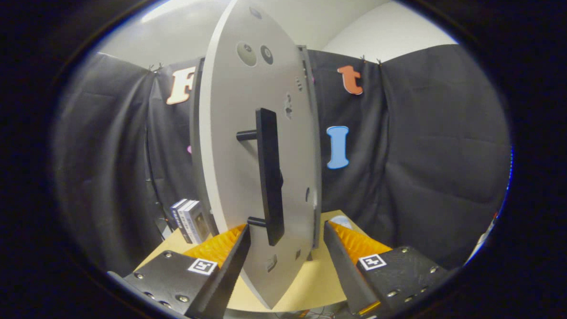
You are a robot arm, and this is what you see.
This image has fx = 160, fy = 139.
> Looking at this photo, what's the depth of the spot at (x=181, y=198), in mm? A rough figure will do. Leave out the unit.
846
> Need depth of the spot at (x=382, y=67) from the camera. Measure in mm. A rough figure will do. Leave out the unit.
846
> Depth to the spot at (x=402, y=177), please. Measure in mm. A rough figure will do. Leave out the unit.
834
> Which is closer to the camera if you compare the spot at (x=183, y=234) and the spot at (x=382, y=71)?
spot at (x=183, y=234)
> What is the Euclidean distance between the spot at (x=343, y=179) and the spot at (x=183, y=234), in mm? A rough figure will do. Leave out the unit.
1038
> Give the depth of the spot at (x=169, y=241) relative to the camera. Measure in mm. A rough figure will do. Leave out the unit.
623
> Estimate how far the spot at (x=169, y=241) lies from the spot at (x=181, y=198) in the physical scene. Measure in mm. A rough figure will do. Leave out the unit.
349
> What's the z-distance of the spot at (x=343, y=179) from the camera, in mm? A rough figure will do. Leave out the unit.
971
